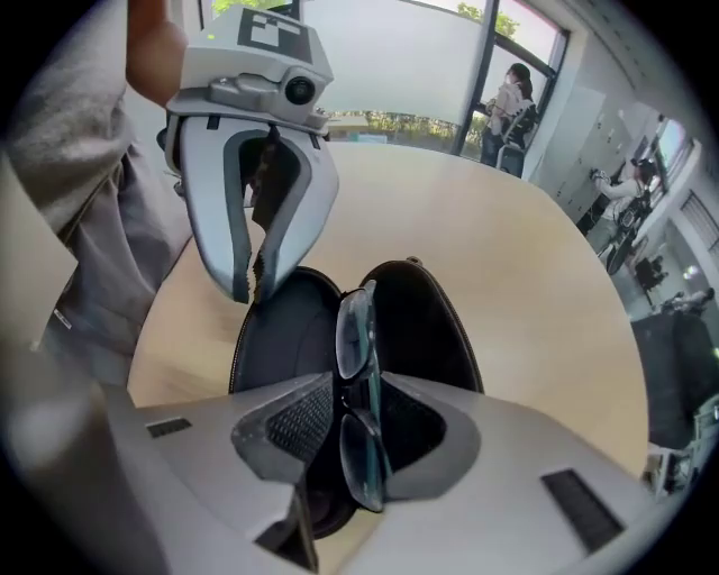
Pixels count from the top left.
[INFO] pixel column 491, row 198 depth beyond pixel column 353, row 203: 0.05 m
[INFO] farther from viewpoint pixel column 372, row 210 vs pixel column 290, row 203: Pixel column 372, row 210
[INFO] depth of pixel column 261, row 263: 0.07 m
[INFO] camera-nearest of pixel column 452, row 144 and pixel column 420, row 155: Pixel column 420, row 155
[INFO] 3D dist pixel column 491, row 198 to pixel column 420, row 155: 0.23 m
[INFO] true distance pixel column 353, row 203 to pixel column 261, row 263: 0.22 m
